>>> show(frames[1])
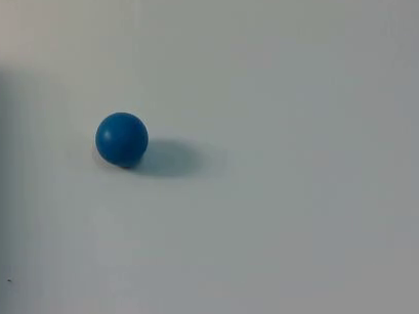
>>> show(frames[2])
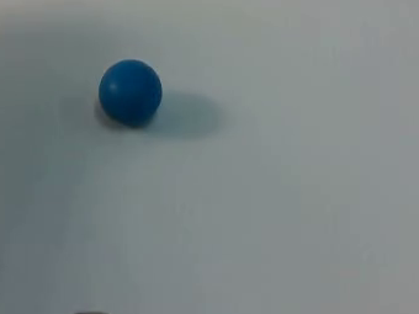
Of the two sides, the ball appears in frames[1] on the left.
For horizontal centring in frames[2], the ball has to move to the right.
